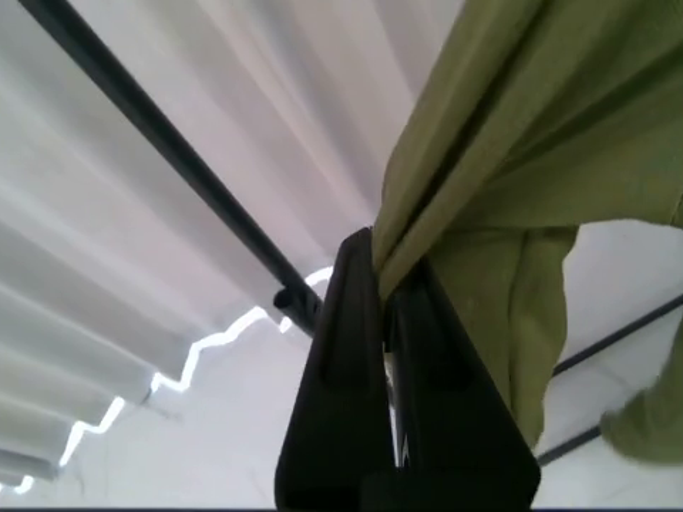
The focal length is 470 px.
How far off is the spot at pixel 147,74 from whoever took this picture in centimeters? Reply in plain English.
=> Relative to the camera, the spot at pixel 147,74 sits at a depth of 88.6 cm.
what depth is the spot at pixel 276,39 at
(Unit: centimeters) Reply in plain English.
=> The estimated depth of the spot at pixel 276,39 from the camera is 91.2 cm.
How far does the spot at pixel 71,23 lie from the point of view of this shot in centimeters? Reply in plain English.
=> The range from the camera to the spot at pixel 71,23 is 27.0 cm.
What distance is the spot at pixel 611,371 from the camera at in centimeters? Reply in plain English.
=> The distance between the lens and the spot at pixel 611,371 is 94.0 cm.
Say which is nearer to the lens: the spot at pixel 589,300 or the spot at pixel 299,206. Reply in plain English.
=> In the comparison between the spot at pixel 589,300 and the spot at pixel 299,206, the closer to the camera is the spot at pixel 589,300.
